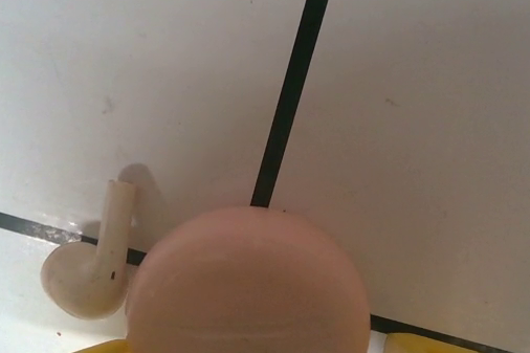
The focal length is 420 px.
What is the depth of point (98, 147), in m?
0.088
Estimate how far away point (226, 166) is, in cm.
8.7
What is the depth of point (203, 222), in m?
0.079
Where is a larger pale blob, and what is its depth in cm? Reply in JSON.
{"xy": [247, 311], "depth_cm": 7.2}
